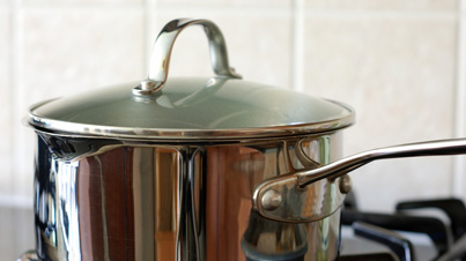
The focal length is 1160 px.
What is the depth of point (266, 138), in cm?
65.9
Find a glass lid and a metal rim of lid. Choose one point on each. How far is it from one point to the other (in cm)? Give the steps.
Glass lid: at (190, 105), depth ≈ 68.4 cm
Metal rim of lid: at (190, 132), depth ≈ 64.8 cm
Difference across the image ≈ 1.8 cm
Depth difference = 68.4 - 64.8 = 3.6 cm
Straight-line distance = sqrt(difference across the image^2 + depth difference^2) = sqrt(1.8^2 + 3.6^2) = 4.0 cm
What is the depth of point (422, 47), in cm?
96.7
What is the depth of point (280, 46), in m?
1.01
